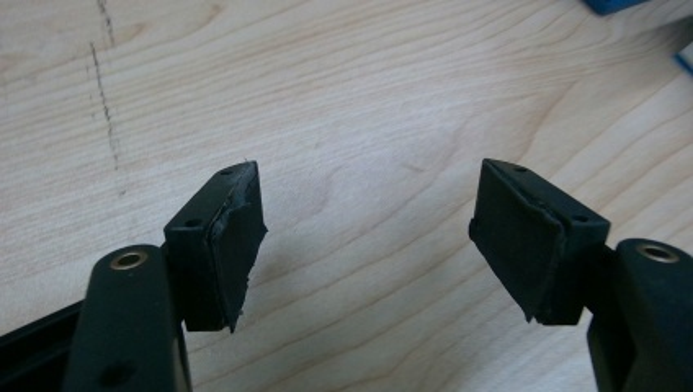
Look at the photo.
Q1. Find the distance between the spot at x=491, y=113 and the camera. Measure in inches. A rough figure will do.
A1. That's 6 in.

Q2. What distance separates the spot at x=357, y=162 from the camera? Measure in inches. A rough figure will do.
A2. Around 5 in.

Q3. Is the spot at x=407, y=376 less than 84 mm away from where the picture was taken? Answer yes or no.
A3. no

